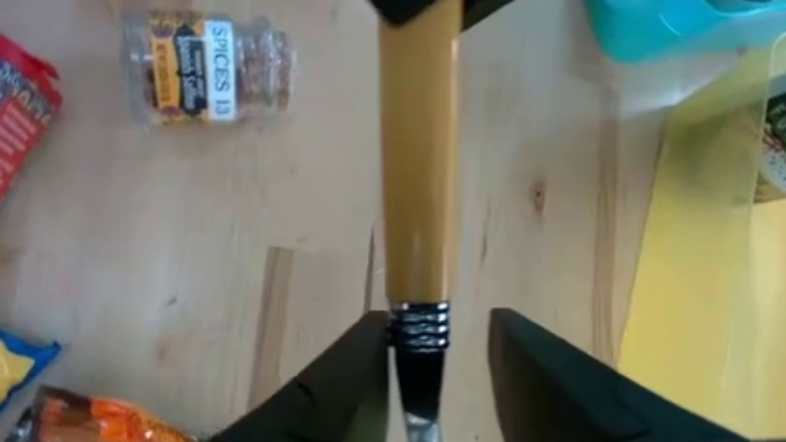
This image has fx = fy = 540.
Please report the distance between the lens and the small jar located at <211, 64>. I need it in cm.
18.5
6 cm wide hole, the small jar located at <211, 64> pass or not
Yep
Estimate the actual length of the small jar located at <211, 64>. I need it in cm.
5.7
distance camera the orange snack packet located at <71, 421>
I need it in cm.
17.4
